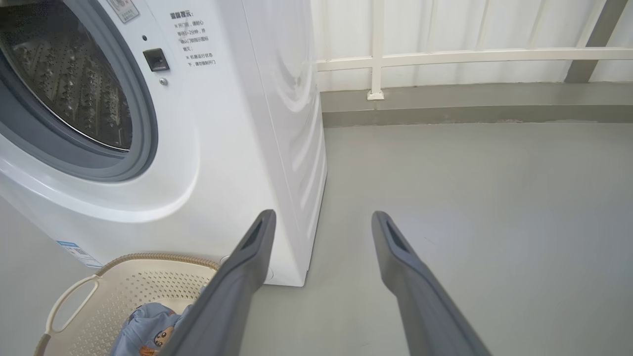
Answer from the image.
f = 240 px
What's the straight distance from point <417, 217> over to point <341, 292> in cm? A rough figure will do. approx. 27 cm
How far away does point <557, 84> sit from the point where this was shot in cm? A rough figure will do. approx. 97 cm
i need the depth for point <417, 217>
[cm] A rough figure will do. approx. 62 cm
How far back from the lens is point <335, 249> in cm? A rough figure will do. approx. 57 cm
